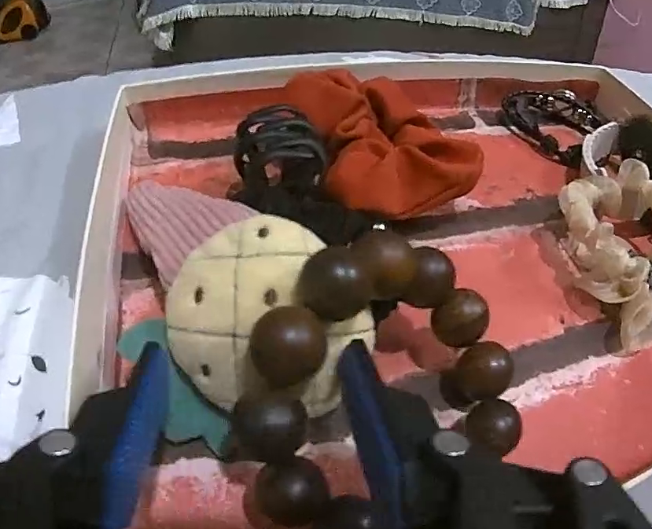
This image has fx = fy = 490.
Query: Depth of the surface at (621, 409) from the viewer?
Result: 6.2 inches
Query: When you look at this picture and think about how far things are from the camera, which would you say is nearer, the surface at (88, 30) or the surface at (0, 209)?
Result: the surface at (0, 209)
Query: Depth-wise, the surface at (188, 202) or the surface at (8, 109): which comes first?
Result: the surface at (188, 202)
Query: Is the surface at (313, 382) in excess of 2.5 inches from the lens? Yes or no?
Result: yes
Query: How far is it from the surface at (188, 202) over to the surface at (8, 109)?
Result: 7.9 inches
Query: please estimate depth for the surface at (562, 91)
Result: 11.2 inches
